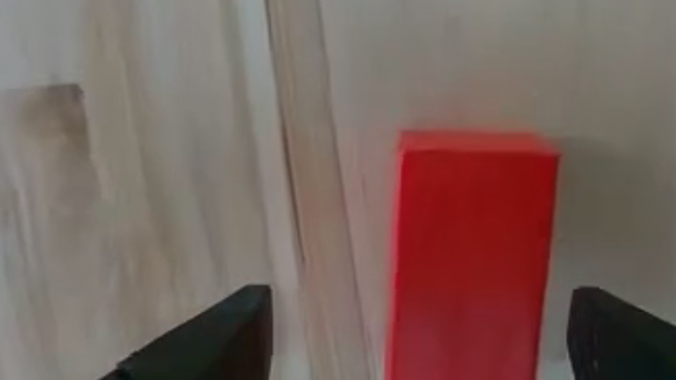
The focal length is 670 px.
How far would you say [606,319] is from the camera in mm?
92

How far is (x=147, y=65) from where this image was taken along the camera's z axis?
154mm

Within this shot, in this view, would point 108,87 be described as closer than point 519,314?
No

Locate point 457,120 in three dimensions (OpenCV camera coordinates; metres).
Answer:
(0.027, -0.015, 0.149)

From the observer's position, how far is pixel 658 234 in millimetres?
149

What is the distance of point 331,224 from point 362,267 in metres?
0.013

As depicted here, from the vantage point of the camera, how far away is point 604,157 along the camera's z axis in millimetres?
147

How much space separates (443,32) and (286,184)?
0.049 meters

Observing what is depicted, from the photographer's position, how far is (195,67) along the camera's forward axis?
0.153m

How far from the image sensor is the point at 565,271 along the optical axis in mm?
153

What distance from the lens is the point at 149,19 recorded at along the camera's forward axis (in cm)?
15.2

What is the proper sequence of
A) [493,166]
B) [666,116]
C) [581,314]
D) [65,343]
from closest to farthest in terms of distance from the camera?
[581,314] < [493,166] < [666,116] < [65,343]

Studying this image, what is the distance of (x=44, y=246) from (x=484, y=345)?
0.352 feet

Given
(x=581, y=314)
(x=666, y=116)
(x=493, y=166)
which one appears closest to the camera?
(x=581, y=314)

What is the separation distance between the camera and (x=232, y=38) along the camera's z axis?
15.1cm

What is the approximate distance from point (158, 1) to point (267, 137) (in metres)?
0.038

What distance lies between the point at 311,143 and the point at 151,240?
1.78 inches

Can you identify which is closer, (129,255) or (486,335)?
(486,335)

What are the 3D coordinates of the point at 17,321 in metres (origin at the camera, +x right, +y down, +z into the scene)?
(-0.079, 0.033, 0.169)

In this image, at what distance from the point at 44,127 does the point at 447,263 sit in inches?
3.91

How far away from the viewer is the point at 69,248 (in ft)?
0.539

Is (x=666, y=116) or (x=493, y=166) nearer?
(x=493, y=166)

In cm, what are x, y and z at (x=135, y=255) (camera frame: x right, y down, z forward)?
(-4.8, 1.6, 16.3)
